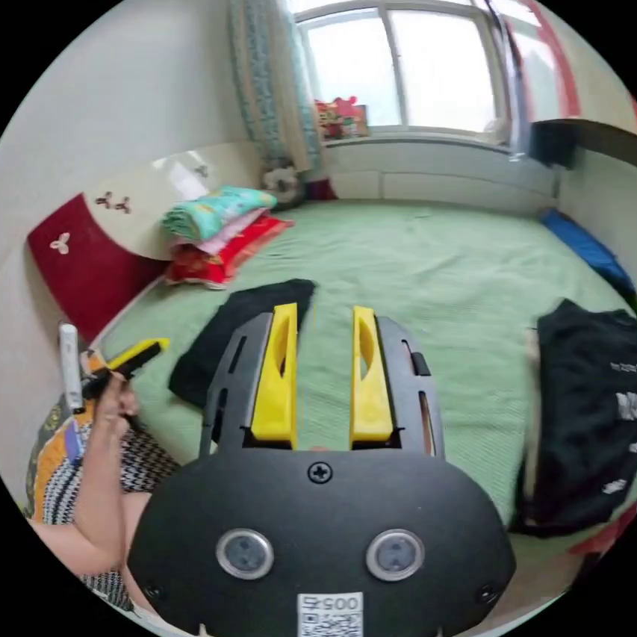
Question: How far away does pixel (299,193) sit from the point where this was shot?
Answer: 1.547 meters.

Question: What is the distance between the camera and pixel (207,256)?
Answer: 0.861 meters.

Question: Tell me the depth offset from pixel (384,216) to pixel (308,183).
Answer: 0.476 meters.

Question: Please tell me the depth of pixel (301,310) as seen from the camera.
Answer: 0.545 meters.

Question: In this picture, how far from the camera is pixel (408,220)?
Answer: 1.021 meters.

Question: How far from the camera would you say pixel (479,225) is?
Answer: 0.870 meters.

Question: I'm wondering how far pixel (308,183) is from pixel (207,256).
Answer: 1.211 meters.

